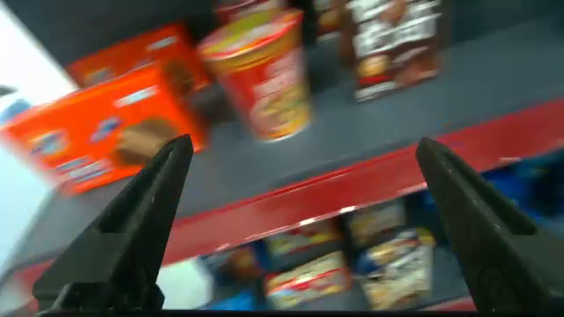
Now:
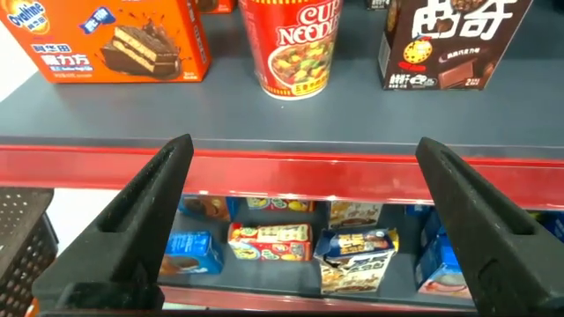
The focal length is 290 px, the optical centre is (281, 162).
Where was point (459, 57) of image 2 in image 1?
[409, 59]
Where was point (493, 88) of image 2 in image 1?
[446, 73]
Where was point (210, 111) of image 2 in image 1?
[218, 171]
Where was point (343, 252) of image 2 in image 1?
[379, 263]
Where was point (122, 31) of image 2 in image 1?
[130, 130]
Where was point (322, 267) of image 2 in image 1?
[365, 286]
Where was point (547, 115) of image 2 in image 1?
[499, 79]
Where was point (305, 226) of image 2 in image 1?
[336, 253]
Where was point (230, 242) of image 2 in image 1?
[269, 296]
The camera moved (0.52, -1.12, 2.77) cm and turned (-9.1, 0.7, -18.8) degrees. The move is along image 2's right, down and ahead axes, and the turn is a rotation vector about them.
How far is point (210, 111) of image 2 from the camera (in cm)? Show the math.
Same point in image 1: (218, 171)
Lens distortion: small
With the camera's turn undone = (218, 171) rotated by (9.1, -0.7, 18.8) degrees = (222, 104)
Disparity in x = 222 - 210 = 12 px
Pixels from centre = 222 - 281 = -59 px
Depth = (focal length × move right - pixels from centre × move ahead) / disparity = (290 × 0.52 - (-59) × 2.77) / 12 = (150.8 - (-163.43)) / 12 = 314.23 / 12 = 26.2 cm
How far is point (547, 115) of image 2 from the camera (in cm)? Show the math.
Same point in image 1: (499, 79)
Lens distortion: small
With the camera's turn undone = (499, 79) rotated by (9.1, -0.7, 18.8) degrees = (525, 107)
Disparity in x = 525 - 547 = -22 px
Pixels from centre = 525 - 281 = 244 px
Depth = (focal length × move right - pixels from centre × move ahead) / disparity = (290 × 0.52 - 244 × 2.77) / (-22) = (150.8 - 675.88) / (-22) = -525.08 / (-22) = 23.9 cm
